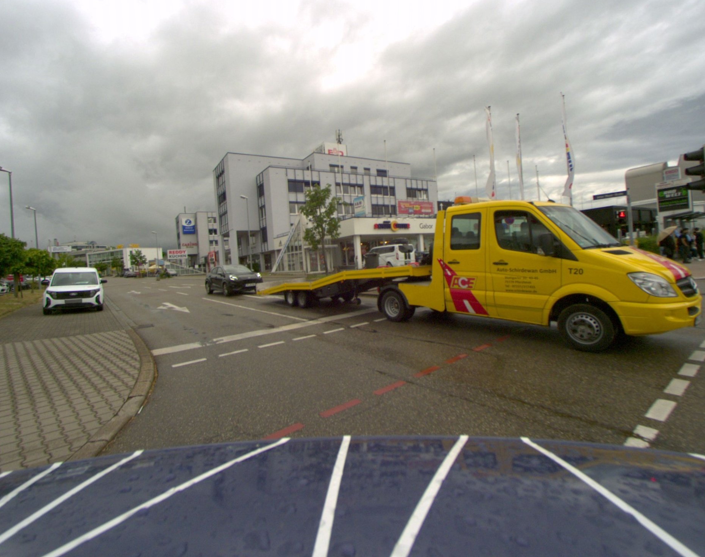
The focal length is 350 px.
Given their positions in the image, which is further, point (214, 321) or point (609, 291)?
point (214, 321)

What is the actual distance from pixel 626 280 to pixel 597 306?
0.46m

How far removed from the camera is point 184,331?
892cm

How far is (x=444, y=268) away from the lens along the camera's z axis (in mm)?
6321

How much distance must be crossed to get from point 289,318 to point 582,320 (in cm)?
709

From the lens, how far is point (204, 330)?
8723 millimetres

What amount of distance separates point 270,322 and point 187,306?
6.88 metres

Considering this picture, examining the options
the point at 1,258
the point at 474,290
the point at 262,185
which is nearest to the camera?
the point at 474,290

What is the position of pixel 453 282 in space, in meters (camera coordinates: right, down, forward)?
(1.82, 0.06, 6.22)

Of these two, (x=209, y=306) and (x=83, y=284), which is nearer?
(x=209, y=306)

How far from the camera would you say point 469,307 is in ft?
19.9

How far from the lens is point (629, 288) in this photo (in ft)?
14.7

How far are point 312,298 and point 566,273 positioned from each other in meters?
6.76

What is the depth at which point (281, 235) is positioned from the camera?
4528 cm

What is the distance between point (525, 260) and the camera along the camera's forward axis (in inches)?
200

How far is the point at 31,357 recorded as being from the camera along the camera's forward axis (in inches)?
263

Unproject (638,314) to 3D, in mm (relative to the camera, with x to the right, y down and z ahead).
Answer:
(3528, 426, 4332)

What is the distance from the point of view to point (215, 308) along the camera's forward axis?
13.1 meters

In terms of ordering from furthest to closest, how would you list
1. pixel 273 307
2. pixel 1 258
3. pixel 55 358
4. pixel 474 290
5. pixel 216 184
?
pixel 216 184
pixel 1 258
pixel 273 307
pixel 55 358
pixel 474 290

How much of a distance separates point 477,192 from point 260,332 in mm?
36429

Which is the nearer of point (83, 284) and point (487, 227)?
point (487, 227)

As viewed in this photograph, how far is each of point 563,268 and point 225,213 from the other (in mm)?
51853

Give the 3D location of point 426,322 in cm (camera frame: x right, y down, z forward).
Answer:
(166, 97, 779)
